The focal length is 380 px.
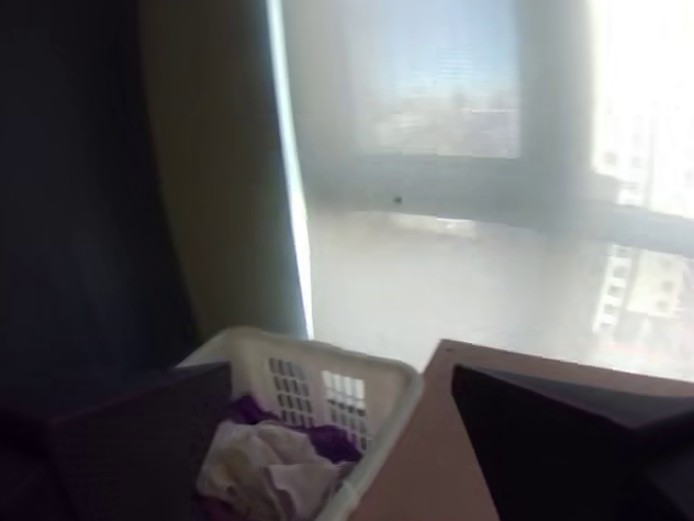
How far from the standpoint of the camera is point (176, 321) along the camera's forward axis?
1.19 metres

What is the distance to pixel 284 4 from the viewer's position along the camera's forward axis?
2.220 feet

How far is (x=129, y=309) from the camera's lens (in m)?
1.03

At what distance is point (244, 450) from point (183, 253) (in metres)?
0.86

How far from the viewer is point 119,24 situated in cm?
85.3

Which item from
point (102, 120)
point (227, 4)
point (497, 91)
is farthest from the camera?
point (102, 120)

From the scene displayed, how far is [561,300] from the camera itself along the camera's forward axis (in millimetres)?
617

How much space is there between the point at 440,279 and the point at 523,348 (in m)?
0.22

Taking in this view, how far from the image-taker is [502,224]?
24.86 inches

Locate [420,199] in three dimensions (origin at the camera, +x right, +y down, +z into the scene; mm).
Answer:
(136, -114, 694)

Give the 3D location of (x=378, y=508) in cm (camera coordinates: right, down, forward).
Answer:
(3.3, 25.3, 32.7)

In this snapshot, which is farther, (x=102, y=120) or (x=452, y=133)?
(x=102, y=120)

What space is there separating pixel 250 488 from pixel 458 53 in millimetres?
737

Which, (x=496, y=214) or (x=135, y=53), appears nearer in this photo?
(x=496, y=214)

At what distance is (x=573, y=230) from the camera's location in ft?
1.87

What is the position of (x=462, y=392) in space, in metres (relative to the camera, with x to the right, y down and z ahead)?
(0.033, 0.038, 0.100)

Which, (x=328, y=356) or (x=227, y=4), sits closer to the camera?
(x=328, y=356)

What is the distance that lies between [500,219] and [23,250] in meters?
1.12

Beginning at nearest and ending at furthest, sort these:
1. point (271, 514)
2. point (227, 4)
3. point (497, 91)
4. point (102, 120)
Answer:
point (271, 514) < point (497, 91) < point (227, 4) < point (102, 120)

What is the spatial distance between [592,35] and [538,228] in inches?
14.11

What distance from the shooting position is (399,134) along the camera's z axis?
0.67 m

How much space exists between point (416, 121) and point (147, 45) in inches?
35.69

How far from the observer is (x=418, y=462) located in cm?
38.0
